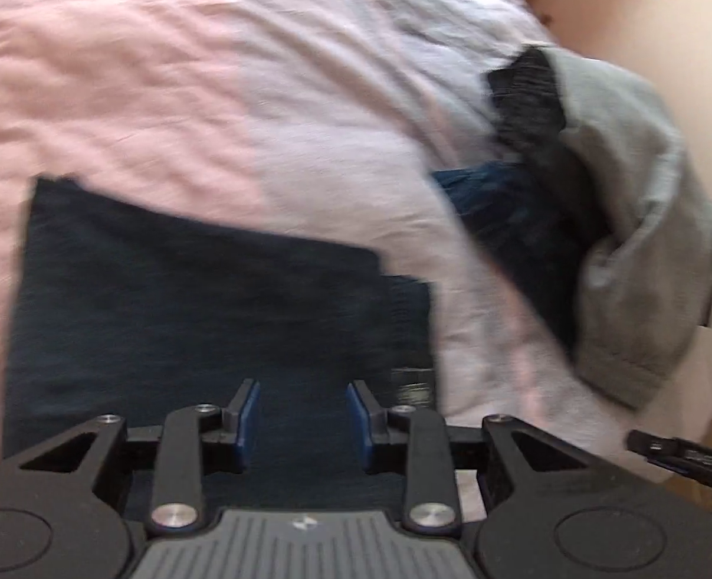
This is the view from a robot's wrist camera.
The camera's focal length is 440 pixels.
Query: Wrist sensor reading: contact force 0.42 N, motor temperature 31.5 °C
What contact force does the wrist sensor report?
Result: 0.42 N
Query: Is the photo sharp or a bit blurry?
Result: A bit blurry
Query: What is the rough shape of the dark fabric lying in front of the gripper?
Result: It is roughly a four-sided shape with a slanted top edge.
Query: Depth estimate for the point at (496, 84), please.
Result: about 0.574 meters
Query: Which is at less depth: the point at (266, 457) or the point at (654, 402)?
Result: the point at (266, 457)
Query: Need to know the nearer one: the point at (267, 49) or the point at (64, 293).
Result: the point at (64, 293)
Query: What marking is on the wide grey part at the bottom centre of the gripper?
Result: It has raised parallel ridges and a small round black-and-white mark.
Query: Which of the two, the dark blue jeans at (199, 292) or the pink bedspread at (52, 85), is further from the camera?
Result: the pink bedspread
